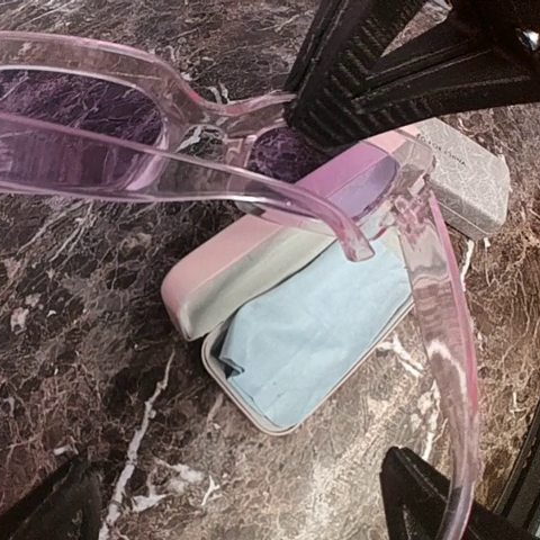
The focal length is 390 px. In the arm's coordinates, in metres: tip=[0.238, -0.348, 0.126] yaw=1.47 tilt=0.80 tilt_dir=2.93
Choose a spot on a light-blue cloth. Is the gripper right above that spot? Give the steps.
Light-blue cloth: at (296, 338)
Where the gripper would land: (218, 446)
Error right in the picture ≈ 0.043 m
Error up in the picture ≈ 0.060 m
Picture right, in the arm's axes = (cos(yaw), sin(yaw)) = (cos(1.47), sin(1.47)) = (0.101, 0.995)
Picture up, in the arm's axes = (-sin(yaw), cos(yaw)) = (-0.995, 0.101)
Move = error right · picture right + error up · picture up = 0.043 · (0.101, 0.995) + 0.060 · (-0.995, 0.101) = (-0.055, 0.049) m
Goal = tip + move = (0.238, -0.348) + (-0.055, 0.049) = (0.183, -0.299) m
Distance to move = √((-0.055)² + 0.049²) = 0.074 m
Lined up (within 0.02 m)? 0.074 ≥ 0.02, so no
